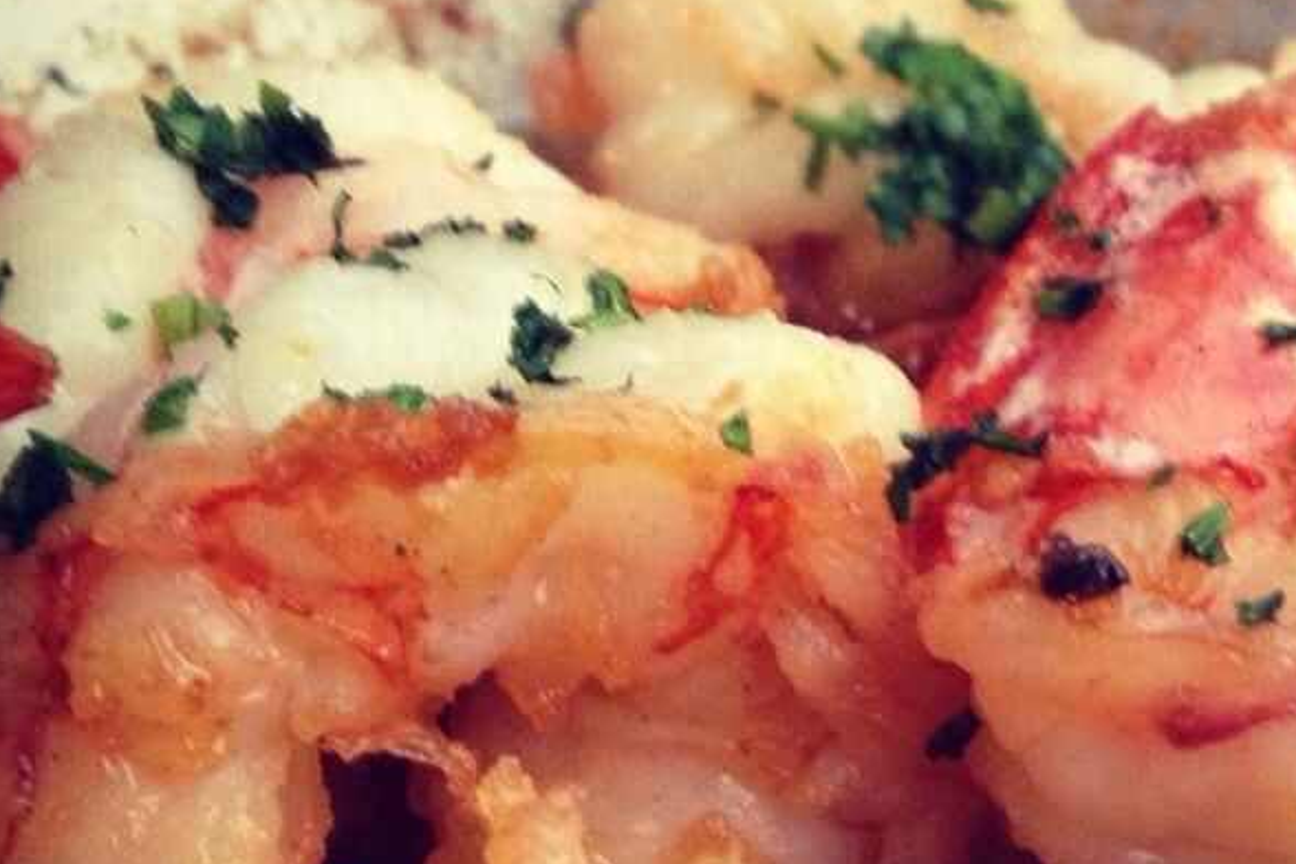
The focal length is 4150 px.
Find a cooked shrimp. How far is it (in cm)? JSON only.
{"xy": [468, 660], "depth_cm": 20.1}
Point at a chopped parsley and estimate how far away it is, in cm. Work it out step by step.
Position in the image: (944, 144)
Edge pixels: (796, 106), (1052, 192)
Size in pixels = √((1052 - 796)² + (192 - 106)²) = 270 px
True size ≈ 1.6 cm
Distance from the camera = focal length · true size / size in pixels = 4150 · 1.6 / 270 = 24.6 cm
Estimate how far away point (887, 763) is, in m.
0.210
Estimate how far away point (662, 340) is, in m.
0.209
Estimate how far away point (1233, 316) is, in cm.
20.7
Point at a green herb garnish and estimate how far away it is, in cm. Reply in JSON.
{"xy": [951, 455], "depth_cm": 20.5}
